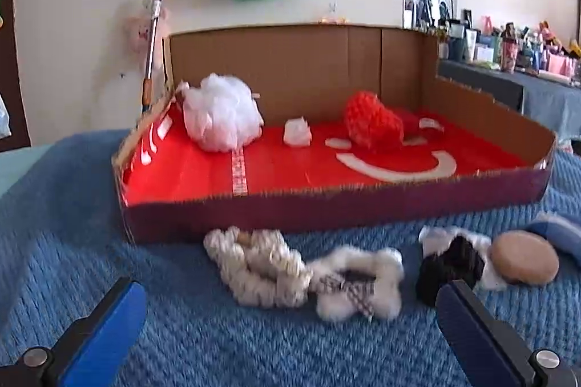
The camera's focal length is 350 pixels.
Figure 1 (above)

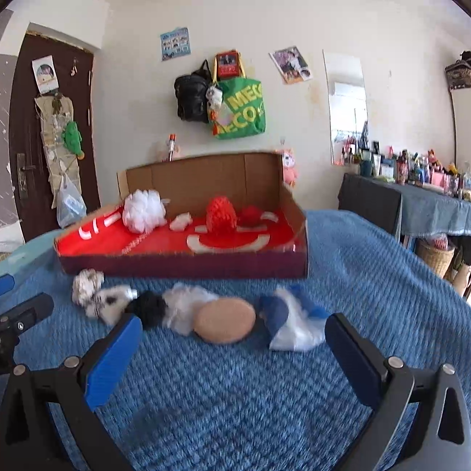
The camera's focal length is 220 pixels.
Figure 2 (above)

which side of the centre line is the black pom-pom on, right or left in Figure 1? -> right
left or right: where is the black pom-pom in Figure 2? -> left
